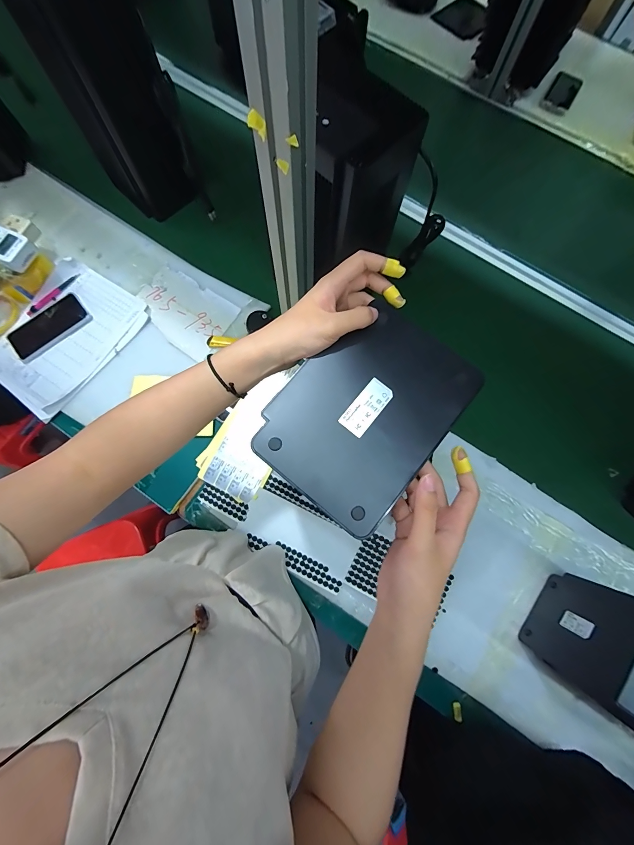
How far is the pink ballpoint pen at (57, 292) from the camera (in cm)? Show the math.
Opposite edges: (28, 315), (80, 275)
Real span parallel to the image plane ≈ 14.0 cm
Apparent span = sqrt((80 - 28)^2 + (315 - 275)^2) = 66 px
Focal length ≈ 330 px
Depth = focal length * real span / apparent span = 330 * 14.0 / 66 = 70.0 cm
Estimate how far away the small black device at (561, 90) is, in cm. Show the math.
Opposite edges: (571, 75), (551, 111)
Real span parallel to the image plane ≈ 10.7 cm
Apparent span = sqrt((571 - 551)^2 + (111 - 75)^2) = 41 px
Depth = focal length * real span / apparent span = 330 * 10.7 / 41 = 86.1 cm
